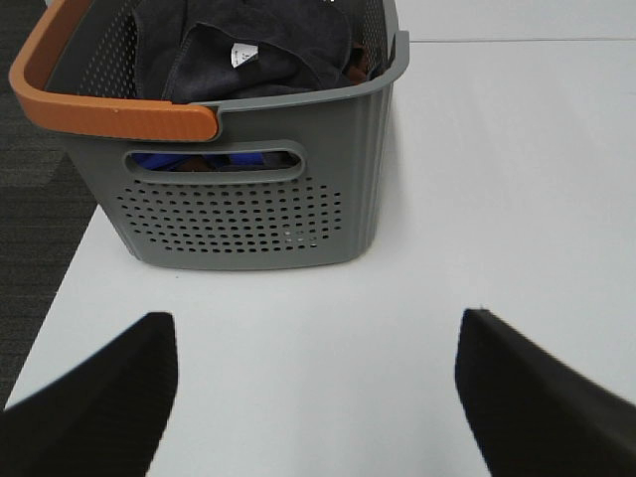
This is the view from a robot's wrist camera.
range to the point at column 543, row 85: 24 inches
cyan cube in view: NO
grey perforated basket in frame: YES
